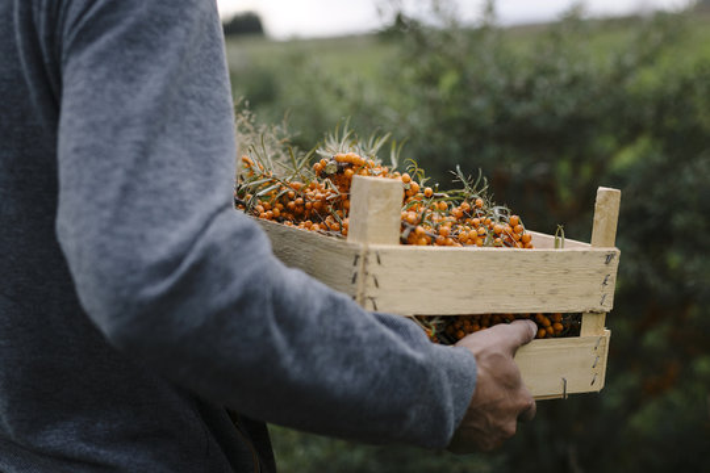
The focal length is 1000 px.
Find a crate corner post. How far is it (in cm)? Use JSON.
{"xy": [602, 242], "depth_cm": 125.8}
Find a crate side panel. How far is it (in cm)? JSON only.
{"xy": [488, 280], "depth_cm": 115.4}
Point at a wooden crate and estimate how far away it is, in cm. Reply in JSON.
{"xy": [472, 279], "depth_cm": 114.4}
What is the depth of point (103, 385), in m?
1.02
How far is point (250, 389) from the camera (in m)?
0.92
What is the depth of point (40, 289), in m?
0.99
